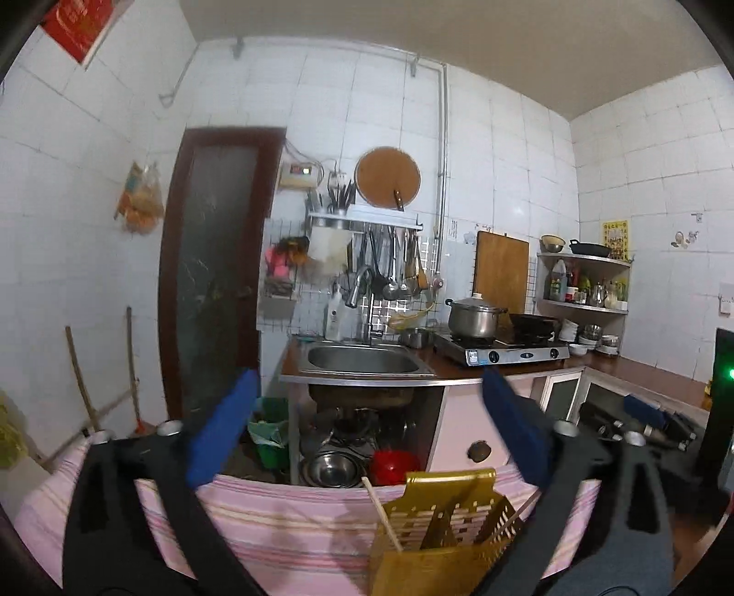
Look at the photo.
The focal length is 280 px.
- Between pixel (214, 308) and pixel (546, 256), which is nearer the lens?
[A] pixel (214, 308)
[B] pixel (546, 256)
- [A]
- If I'm looking through this camera, how far away is pixel (457, 83)?
[A] 1.2 ft
[B] 2.5 ft
[C] 5.0 ft
[D] 0.6 ft
- [C]
- Let me check the distance from pixel (208, 291) to pixel (457, 83).
[A] 1.6 ft
[B] 14.5 ft
[C] 7.0 ft
[D] 3.3 ft
- [C]
- Depth of pixel (326, 66) from the viewer?
[A] 2.3 ft
[B] 8.6 ft
[C] 4.5 ft
- [C]
